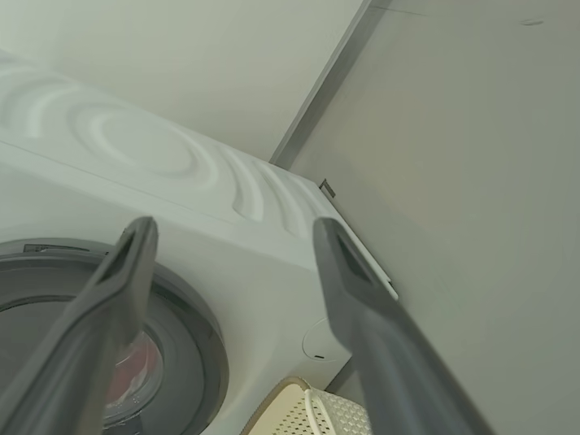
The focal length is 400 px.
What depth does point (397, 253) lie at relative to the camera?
0.71 meters

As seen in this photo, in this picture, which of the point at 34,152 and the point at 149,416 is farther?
the point at 149,416

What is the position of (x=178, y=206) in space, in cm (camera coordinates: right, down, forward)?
(-14.0, -1.4, 49.7)

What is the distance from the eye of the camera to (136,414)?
0.61 metres

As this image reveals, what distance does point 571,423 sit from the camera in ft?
1.45

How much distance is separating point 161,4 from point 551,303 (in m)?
0.82

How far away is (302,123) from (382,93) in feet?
0.93

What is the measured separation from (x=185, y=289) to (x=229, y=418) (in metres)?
0.30

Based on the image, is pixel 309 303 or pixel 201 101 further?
pixel 201 101

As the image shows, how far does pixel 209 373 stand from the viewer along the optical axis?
1.799ft

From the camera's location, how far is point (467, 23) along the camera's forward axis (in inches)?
29.25

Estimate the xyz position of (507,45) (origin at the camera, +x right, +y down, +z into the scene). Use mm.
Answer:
(329, -263, 657)

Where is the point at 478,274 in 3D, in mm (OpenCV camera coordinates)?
(241, 72, 576)

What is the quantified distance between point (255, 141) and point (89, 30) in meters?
0.47

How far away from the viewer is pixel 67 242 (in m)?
0.43

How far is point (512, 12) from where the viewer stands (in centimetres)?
66.9

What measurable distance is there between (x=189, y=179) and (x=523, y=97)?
48.5 centimetres

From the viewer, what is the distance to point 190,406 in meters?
0.58

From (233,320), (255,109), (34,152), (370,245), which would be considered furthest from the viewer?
(255,109)

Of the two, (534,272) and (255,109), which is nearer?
(534,272)

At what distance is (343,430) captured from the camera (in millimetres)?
532

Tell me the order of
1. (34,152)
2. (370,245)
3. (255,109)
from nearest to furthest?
(34,152) < (370,245) < (255,109)

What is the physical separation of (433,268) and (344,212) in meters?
0.27
